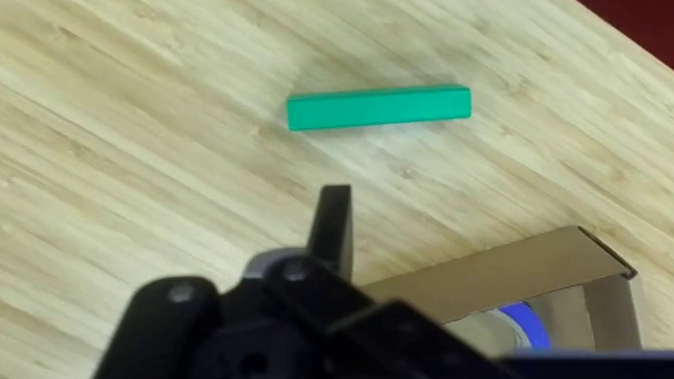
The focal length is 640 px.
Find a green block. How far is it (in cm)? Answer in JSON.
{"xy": [346, 109], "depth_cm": 30.8}
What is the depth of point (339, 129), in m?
0.341
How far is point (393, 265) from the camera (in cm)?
35.9
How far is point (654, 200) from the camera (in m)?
0.375
